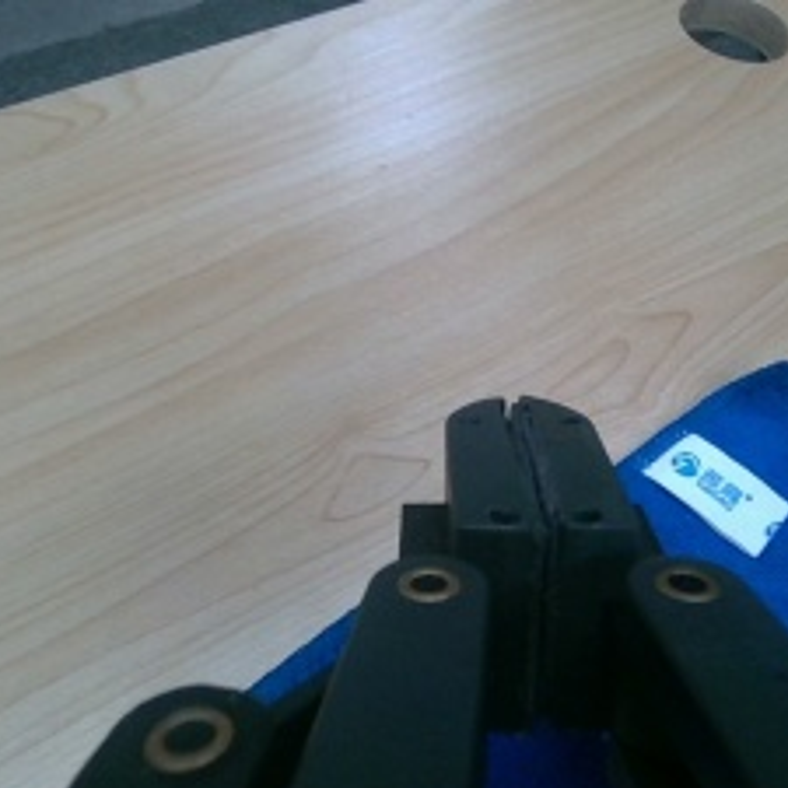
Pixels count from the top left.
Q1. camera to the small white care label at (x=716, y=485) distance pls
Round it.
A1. around 20 cm

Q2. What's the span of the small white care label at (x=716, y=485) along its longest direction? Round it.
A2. around 3 cm

